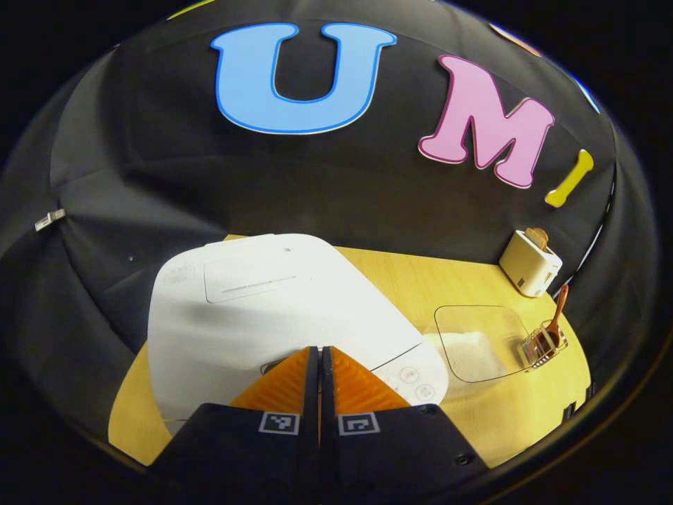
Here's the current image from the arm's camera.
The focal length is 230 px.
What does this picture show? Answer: A gripper is held over a wooden table with a large white appliance and a few smaller kitchen items, in front of a black backdrop with colourful letters.
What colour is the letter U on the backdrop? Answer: Light blue
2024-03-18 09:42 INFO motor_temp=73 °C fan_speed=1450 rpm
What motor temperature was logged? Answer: 73 °C
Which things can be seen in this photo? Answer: A white appliance, a small toaster, a clear container, a wire basket holding a brown utensil, a table, cut-out letters and a gripper.
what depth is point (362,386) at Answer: 8.8 centimeters.
